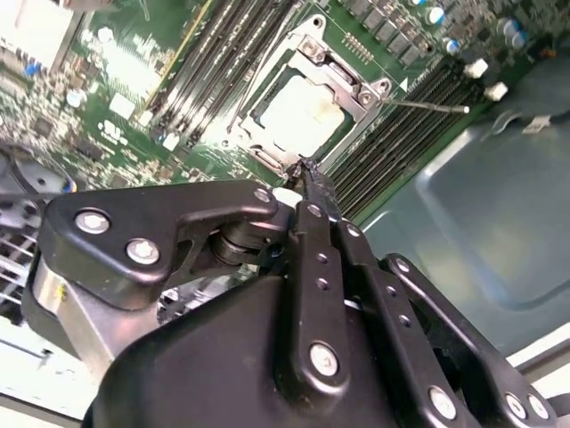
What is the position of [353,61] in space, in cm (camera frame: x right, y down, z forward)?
(4.2, -9.1, 21.6)

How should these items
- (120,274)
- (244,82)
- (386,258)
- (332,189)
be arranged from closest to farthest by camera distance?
1. (120,274)
2. (386,258)
3. (332,189)
4. (244,82)

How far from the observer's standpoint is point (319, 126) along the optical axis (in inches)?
8.97

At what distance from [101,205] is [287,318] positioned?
4.7cm

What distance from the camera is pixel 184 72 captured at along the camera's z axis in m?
0.215

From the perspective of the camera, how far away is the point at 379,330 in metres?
0.084

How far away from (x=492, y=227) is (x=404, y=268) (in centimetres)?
8.9

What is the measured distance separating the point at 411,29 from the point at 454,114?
62 mm

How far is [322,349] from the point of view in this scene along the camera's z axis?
0.218 ft

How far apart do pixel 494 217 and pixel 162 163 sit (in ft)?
0.693

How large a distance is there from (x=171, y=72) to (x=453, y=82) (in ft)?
0.576

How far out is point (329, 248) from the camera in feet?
0.337

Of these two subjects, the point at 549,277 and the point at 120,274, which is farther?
the point at 549,277

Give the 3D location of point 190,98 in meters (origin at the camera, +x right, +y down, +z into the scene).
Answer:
(-0.059, -0.071, 0.223)

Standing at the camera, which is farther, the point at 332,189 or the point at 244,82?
the point at 244,82

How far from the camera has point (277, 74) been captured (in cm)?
21.7

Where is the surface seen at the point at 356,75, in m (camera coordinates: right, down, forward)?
(0.044, -0.082, 0.213)

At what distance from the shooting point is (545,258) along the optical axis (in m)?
0.150

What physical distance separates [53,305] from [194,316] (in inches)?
1.28

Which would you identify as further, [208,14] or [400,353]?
[208,14]

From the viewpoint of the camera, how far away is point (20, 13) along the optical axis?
193 mm

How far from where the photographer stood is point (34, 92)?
0.735ft

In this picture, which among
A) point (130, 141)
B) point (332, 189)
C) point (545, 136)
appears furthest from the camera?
point (130, 141)
